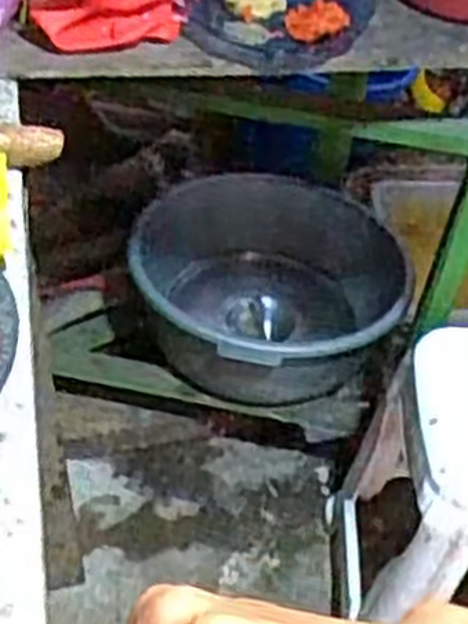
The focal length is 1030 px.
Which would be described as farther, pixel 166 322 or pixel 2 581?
pixel 166 322

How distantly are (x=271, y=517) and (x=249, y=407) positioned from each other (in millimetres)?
192

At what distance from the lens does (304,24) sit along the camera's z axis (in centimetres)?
104.7

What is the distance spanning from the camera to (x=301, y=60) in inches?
40.34

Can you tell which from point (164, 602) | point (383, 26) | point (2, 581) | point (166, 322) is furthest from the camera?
point (166, 322)

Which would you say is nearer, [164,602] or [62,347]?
[164,602]

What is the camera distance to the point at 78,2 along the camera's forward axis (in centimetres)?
99.6

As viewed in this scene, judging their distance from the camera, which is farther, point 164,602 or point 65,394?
point 65,394

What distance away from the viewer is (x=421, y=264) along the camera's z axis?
2.271 metres

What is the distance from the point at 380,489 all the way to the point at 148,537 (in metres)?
0.387

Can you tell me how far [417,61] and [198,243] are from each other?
0.705m

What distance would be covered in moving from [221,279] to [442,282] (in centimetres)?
49.4

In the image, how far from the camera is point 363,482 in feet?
5.412

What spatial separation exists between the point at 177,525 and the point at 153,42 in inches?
35.01

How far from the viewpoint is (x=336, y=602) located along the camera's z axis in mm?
1494

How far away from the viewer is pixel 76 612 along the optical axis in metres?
1.494

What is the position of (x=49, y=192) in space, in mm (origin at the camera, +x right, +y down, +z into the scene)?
(-370, -239, 2042)

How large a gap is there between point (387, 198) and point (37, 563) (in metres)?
1.631

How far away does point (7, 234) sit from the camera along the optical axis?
0.789m

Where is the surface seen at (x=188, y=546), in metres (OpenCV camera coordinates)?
(-0.073, 0.369, 1.634)

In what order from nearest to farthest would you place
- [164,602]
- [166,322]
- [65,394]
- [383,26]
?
[164,602], [383,26], [166,322], [65,394]

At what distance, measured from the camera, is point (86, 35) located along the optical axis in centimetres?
98.3

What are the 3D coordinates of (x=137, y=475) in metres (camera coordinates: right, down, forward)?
(-0.158, 0.266, 1.676)
